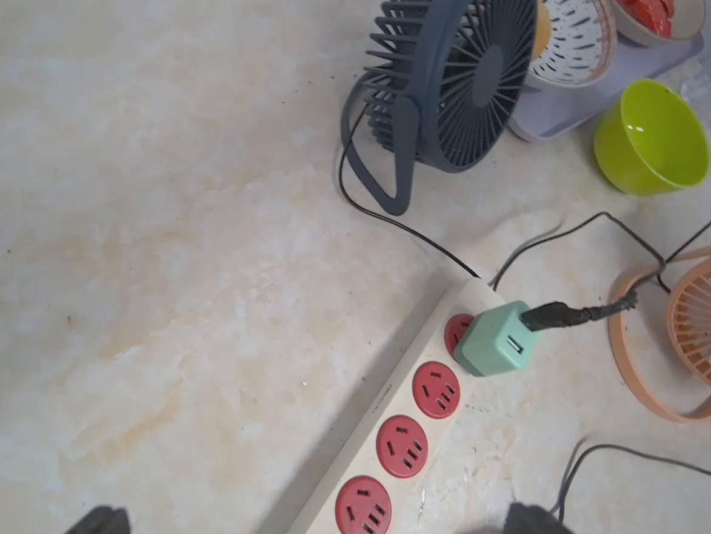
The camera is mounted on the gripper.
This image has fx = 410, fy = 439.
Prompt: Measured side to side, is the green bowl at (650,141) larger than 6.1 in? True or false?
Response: False.

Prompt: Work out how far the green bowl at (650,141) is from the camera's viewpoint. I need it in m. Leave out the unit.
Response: 0.425

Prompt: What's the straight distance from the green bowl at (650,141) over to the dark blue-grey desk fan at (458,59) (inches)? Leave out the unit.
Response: 12.3

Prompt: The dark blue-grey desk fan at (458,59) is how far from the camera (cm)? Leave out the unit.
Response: 26.0

